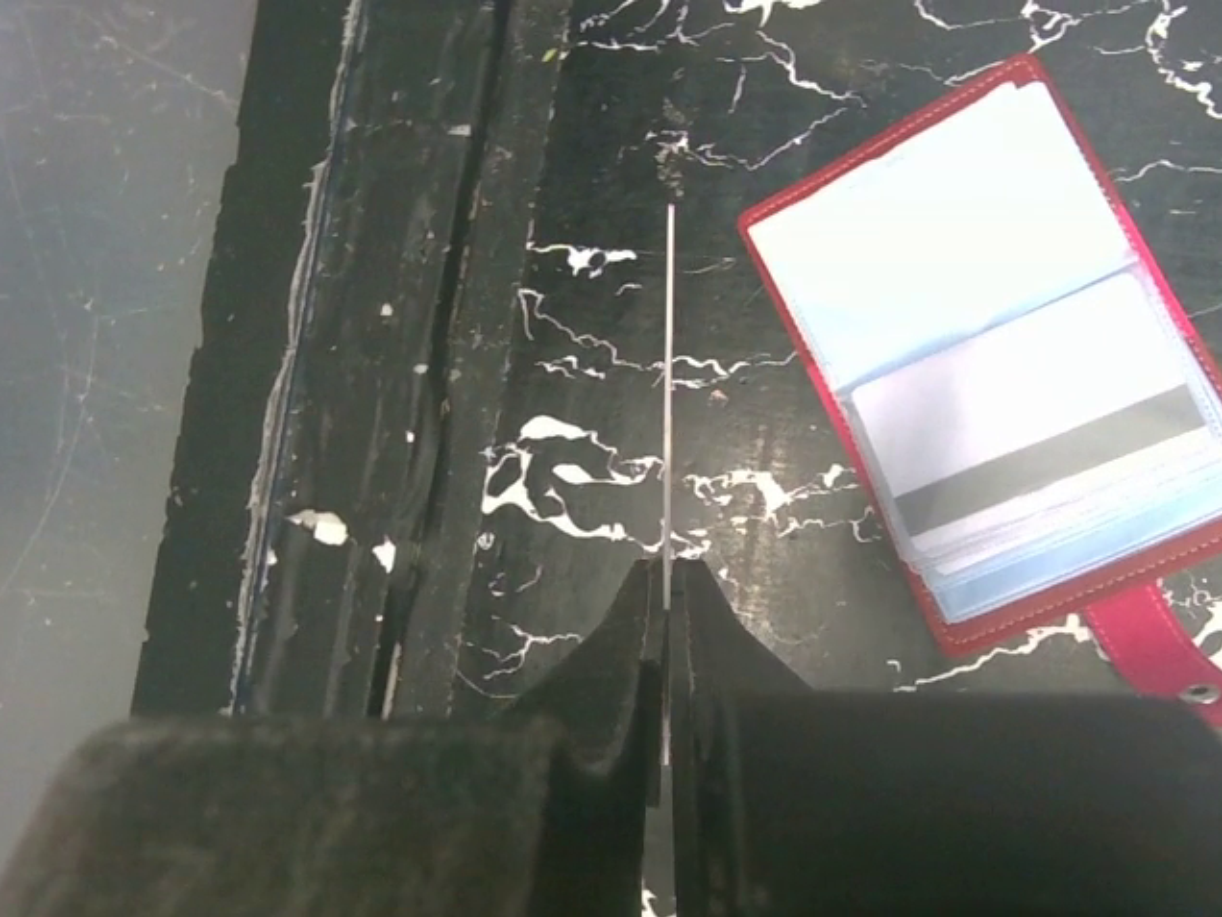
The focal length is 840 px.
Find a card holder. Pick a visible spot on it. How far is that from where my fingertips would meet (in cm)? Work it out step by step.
Where the fingertips would meet: pixel (670, 577), depth ≈ 14.9 cm
Card holder: pixel (1067, 470), depth ≈ 23.8 cm
Forward = object depth - fingertip depth = 23.8 - 14.9 = 8.9 cm
Right of the fingertips ≈ 11.2 cm
Down from the fingertips ≈ -1.9 cm
Total distance = √(forward² + right² + down²) = √(8.9² + 11.2² + (-1.9)²) = 14.4 cm
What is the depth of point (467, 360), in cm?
32.0
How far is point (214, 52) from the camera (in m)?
0.372
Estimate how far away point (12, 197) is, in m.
0.410
